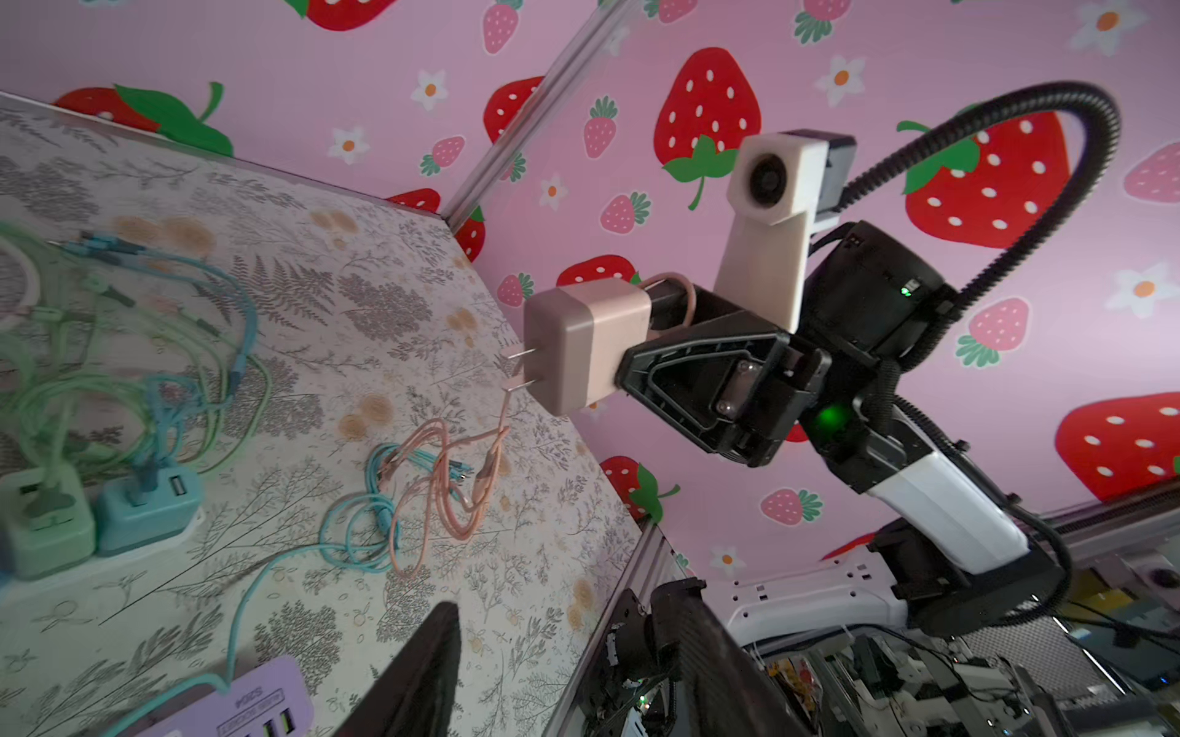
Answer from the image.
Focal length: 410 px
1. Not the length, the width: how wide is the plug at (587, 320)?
Roughly 43 mm.
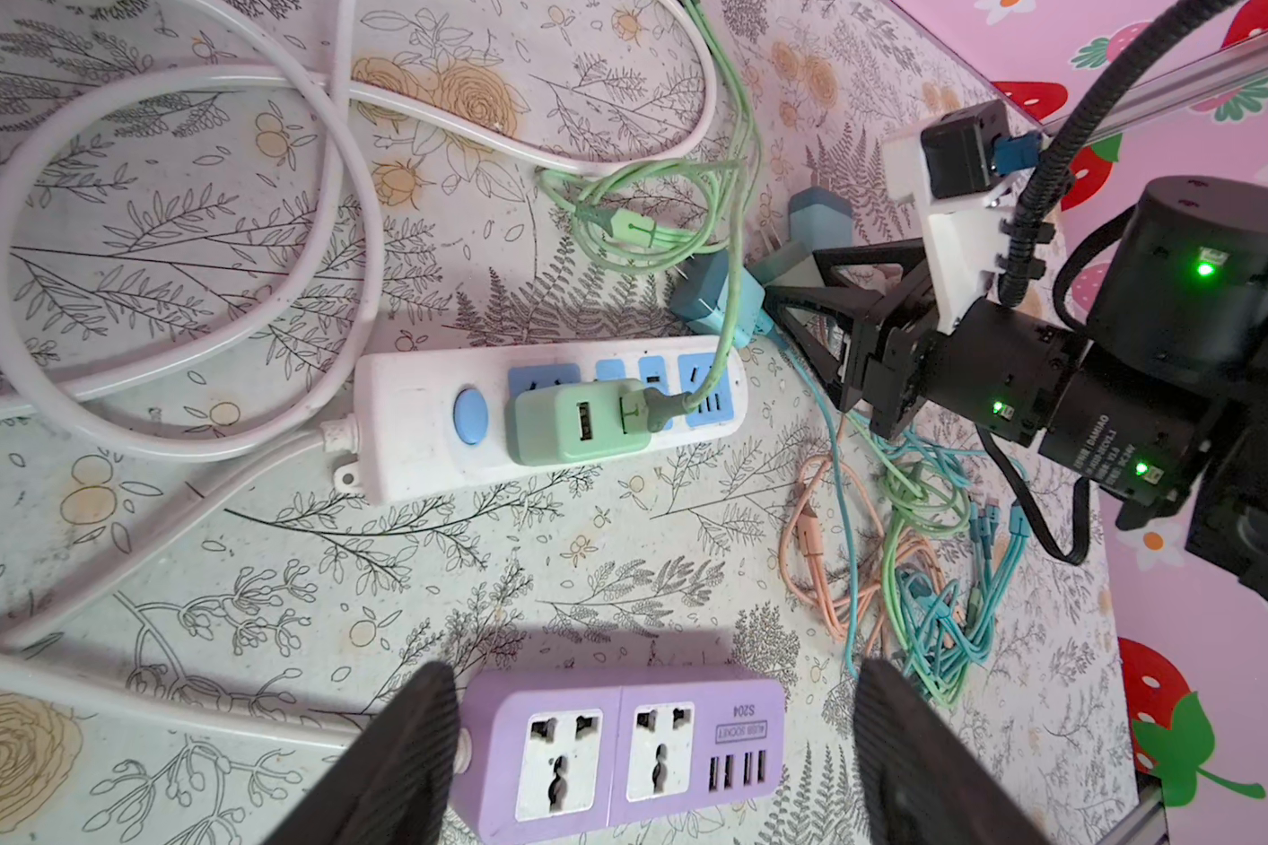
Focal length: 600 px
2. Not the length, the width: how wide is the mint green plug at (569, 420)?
Roughly 25 mm.
